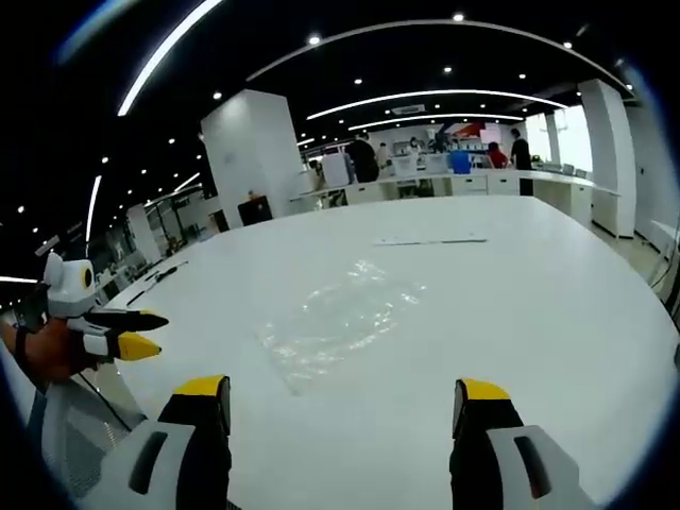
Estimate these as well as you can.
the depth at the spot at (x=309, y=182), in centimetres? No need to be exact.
253 cm, roughly.

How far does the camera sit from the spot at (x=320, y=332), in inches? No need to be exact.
13 in or so.

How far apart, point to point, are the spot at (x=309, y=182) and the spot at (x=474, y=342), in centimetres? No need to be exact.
Estimated: 264 cm.

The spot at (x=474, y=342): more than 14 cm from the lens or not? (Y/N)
Y

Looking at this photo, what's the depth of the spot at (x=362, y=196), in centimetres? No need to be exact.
Approximately 234 cm.

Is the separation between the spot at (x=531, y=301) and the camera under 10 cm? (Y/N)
N

